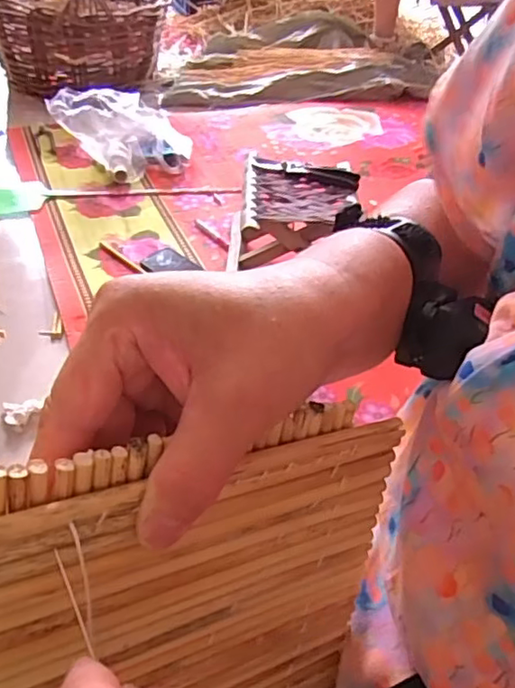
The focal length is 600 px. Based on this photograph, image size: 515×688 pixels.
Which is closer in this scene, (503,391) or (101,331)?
(101,331)

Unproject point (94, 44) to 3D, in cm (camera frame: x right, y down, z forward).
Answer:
(-42.7, -78.2, 155.5)

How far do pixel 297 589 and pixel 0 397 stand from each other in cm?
75.4

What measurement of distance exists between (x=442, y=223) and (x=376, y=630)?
0.213 m

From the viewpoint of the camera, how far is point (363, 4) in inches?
84.68

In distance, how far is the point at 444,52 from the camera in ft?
7.427

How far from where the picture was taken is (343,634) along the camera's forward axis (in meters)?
0.308

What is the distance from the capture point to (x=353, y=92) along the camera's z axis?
1.887 m

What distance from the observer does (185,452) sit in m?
0.181

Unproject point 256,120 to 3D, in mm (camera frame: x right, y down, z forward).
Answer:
(-3, -644, 1717)

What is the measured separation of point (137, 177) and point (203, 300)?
127.7 cm

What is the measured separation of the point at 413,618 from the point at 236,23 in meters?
2.163

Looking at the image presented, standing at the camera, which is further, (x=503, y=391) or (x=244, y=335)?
(x=503, y=391)

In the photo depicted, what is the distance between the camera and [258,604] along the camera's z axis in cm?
25.5

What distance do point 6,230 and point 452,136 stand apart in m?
1.095

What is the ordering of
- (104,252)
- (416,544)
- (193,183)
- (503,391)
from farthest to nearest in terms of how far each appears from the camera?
(193,183), (104,252), (416,544), (503,391)

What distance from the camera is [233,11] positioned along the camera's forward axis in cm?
206.9

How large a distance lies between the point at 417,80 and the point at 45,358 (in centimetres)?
164.0

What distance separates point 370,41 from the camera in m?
2.065

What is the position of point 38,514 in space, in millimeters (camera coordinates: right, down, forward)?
(-62, 48, 171)

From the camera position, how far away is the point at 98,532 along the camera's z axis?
18.5 centimetres

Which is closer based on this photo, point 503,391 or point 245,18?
point 503,391

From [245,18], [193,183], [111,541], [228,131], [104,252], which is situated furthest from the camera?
[245,18]
